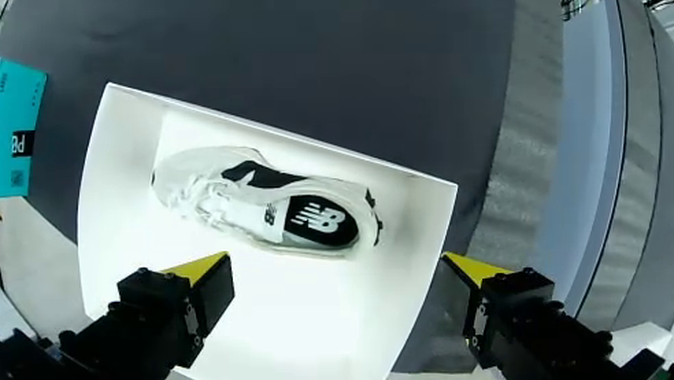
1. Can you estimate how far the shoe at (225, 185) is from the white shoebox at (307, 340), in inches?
10.5
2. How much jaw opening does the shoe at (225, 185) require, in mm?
78
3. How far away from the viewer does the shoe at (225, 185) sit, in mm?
293
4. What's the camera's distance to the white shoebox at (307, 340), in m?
0.362
